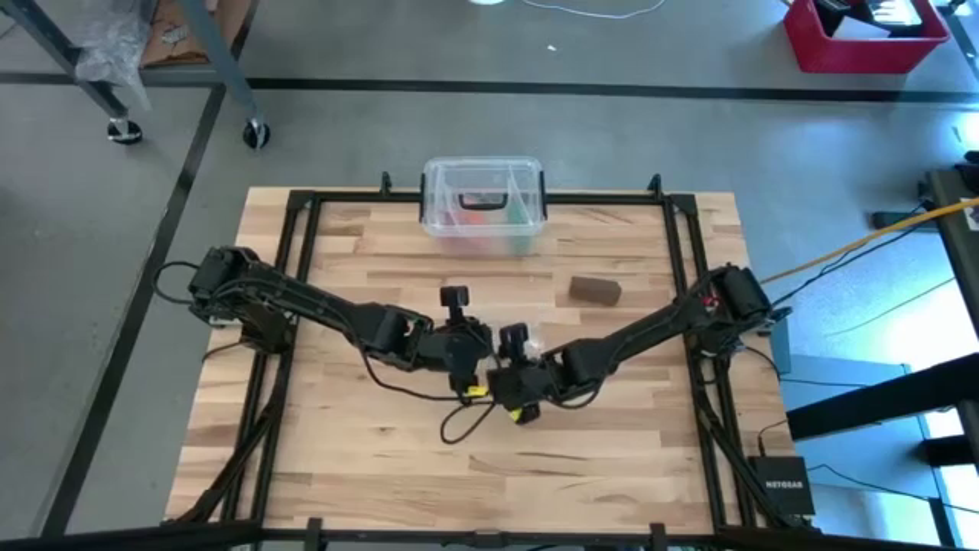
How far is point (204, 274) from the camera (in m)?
0.674
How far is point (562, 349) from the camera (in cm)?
78.4
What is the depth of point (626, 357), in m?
0.723
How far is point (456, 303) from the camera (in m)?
0.810
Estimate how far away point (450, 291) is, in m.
0.816
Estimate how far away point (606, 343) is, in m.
0.743
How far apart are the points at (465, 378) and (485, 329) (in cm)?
10.5
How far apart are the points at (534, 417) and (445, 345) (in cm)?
31.4
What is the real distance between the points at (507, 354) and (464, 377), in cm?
11.4
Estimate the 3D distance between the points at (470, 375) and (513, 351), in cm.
11.5
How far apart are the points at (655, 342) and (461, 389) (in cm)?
32.8
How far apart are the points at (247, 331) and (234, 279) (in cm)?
22.6
